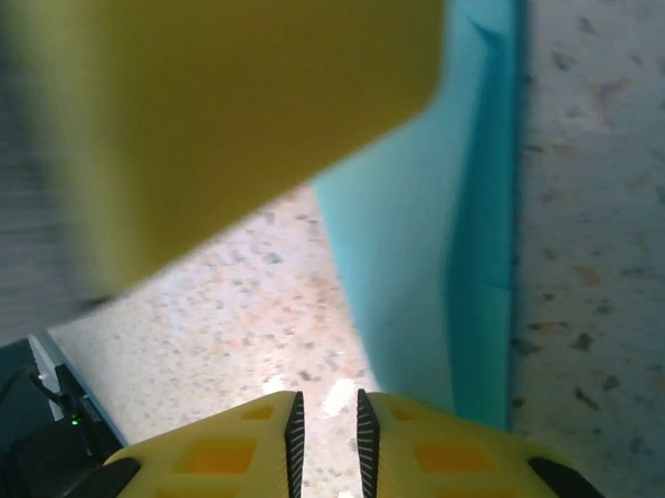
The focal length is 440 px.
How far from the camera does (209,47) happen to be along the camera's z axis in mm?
29

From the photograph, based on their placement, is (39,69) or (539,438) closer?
(39,69)

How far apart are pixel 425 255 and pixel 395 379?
34mm

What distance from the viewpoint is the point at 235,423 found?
0.073 meters

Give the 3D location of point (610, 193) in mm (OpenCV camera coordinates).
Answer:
(39, -8, 62)

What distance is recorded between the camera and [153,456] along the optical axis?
0.063 metres

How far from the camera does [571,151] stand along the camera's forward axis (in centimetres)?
6.4

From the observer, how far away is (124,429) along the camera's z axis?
13.44 inches

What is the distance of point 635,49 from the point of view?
5.5 centimetres

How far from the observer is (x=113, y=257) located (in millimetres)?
31

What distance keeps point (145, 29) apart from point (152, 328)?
0.714 feet

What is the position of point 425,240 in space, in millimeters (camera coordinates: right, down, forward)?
(18, -2, 86)

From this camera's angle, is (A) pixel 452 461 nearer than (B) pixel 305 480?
Yes

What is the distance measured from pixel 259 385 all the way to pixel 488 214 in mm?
109

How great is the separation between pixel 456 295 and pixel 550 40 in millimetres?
45

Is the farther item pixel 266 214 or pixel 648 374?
pixel 266 214

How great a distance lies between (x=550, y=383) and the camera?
76mm

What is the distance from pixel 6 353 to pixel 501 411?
0.755 m

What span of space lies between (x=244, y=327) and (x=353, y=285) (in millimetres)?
61

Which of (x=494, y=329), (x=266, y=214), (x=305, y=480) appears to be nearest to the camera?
(x=494, y=329)

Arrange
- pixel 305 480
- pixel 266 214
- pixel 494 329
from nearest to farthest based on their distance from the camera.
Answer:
pixel 494 329
pixel 266 214
pixel 305 480

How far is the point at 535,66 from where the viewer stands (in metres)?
0.064

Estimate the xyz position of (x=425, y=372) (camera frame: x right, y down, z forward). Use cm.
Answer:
(2.0, 2.7, 9.6)
